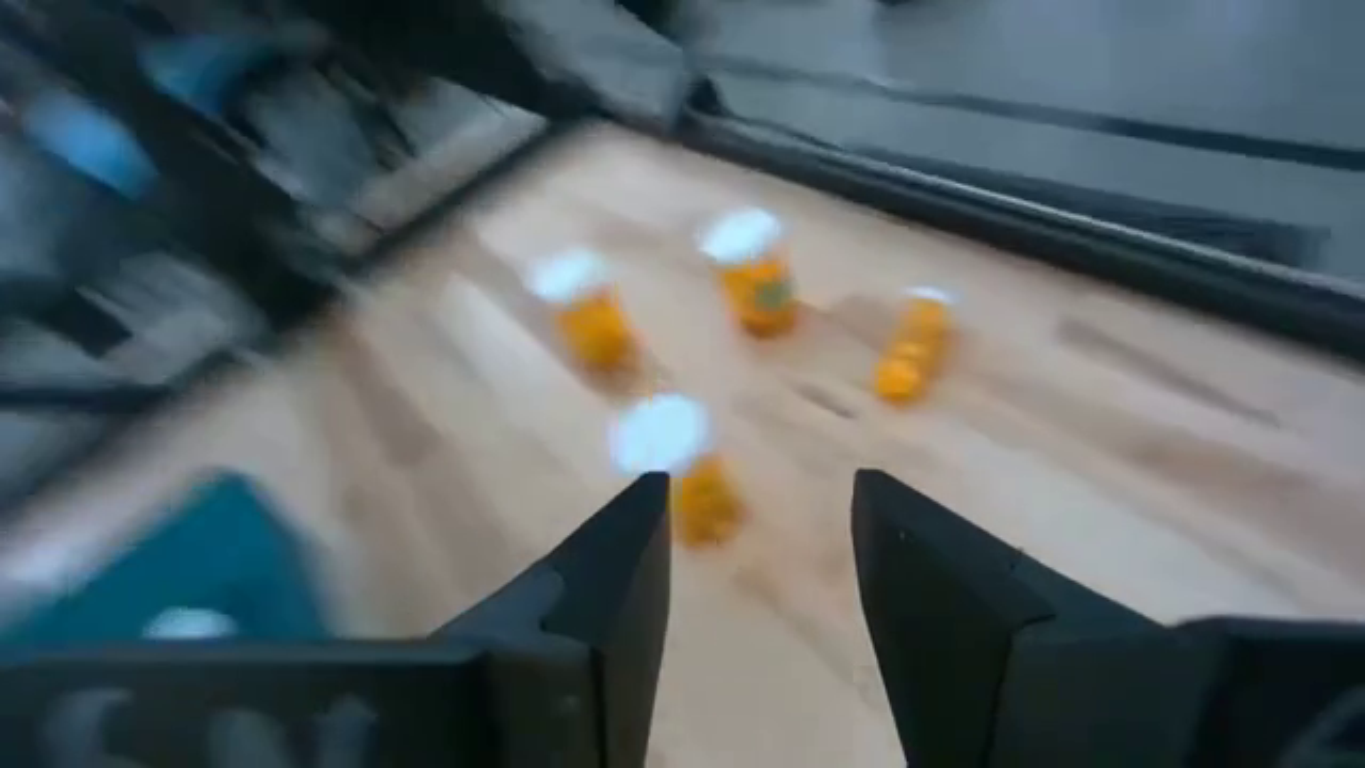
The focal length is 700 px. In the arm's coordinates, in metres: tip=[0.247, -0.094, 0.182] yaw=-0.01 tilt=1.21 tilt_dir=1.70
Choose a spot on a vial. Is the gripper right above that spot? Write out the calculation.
Vial: pixel (741, 244)
Where the gripper would land: below the picture
Error right in the picture ≈ -0.025 m
Error up in the picture ≈ 0.281 m
Picture right, in the arm's axes = (cos(yaw), sin(yaw)) = (cos(-0.01), sin(-0.01)) = (1.000, -0.010)
Picture up, in the arm's axes = (-sin(yaw), cos(yaw)) = (0.010, 1.000)
Move = error right * picture right + error up * picture up = -0.025 * (1.000, -0.010) + 0.281 * (0.010, 1.000) = (-0.022, 0.281) m
Goal = tip + move = (0.247, -0.094) + (-0.022, 0.281) = (0.225, 0.187) m
Length of the move = sqrt((-0.022)^2 + 0.281^2) = 0.282 m
Lined up (within 0.02 m)? 0.282 >= 0.02, so no
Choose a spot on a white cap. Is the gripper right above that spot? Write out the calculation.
White cap: pixel (662, 434)
Where the gripper would land: below the picture
Error right in the picture ≈ -0.069 m
Error up in the picture ≈ 0.149 m
Picture right, in the arm's axes = (cos(yaw), sin(yaw)) = (cos(-0.01), sin(-0.01)) = (1.000, -0.010)
Picture up, in the arm's axes = (-sin(yaw), cos(yaw)) = (0.010, 1.000)
Move = error right * picture right + error up * picture up = -0.069 * (1.000, -0.010) + 0.149 * (0.010, 1.000) = (-0.068, 0.150) m
Goal = tip + move = (0.247, -0.094) + (-0.068, 0.150) = (0.179, 0.056) m
Length of the move = sqrt((-0.068)^2 + 0.150^2) = 0.165 m
Lined up (within 0.02 m)? 0.165 >= 0.02, so no
